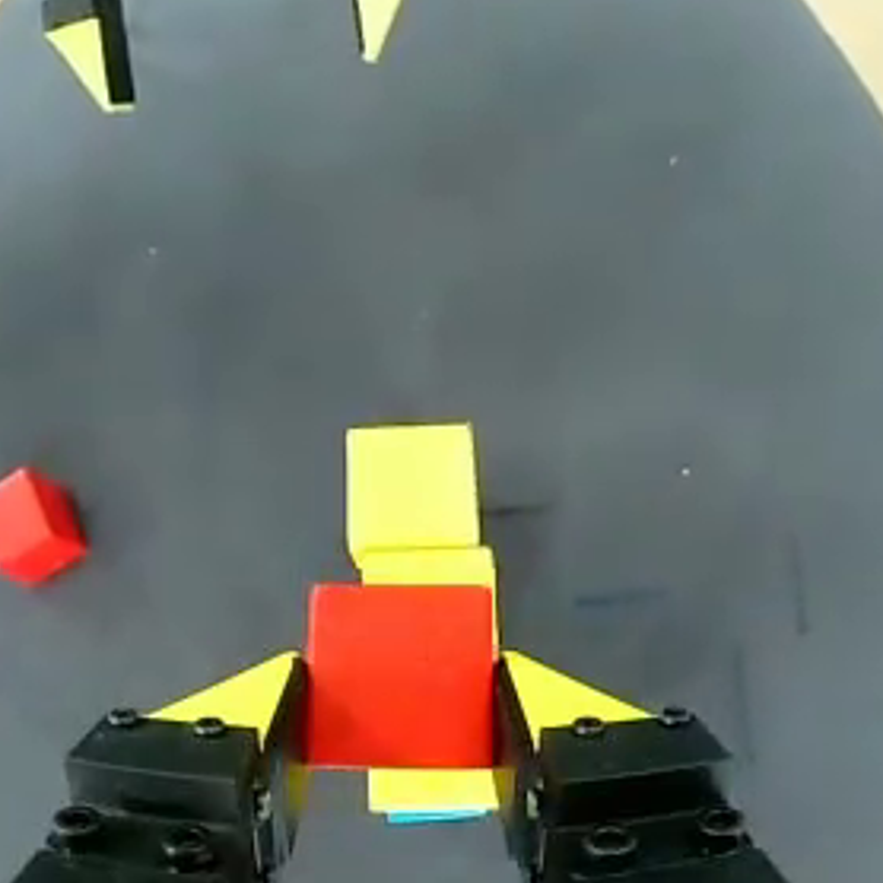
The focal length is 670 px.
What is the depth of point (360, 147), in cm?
32.0
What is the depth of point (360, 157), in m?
0.317
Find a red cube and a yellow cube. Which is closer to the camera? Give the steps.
Red cube: at (26, 519), depth ≈ 21.4 cm
Yellow cube: at (414, 497), depth ≈ 15.6 cm
Compare the depths: 15.6 < 21.4
Answer: yellow cube
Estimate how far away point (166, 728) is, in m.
0.079
